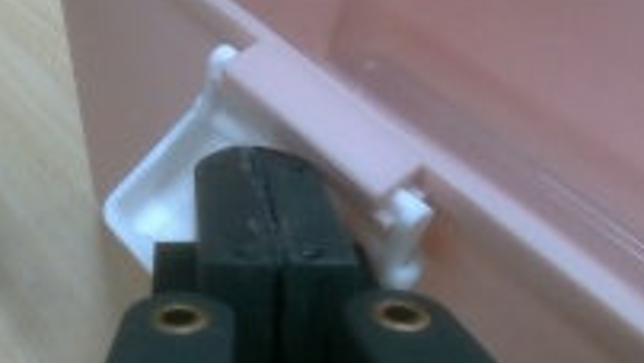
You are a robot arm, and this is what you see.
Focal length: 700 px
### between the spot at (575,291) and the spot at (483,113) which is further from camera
The spot at (483,113)

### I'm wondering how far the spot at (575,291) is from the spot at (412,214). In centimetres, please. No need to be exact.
2 centimeters

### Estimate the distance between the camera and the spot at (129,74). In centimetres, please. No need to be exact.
15 centimeters

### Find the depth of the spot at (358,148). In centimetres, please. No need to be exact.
10 centimeters

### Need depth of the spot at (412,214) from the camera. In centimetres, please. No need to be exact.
9 centimeters

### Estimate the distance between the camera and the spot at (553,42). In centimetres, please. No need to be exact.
25 centimeters

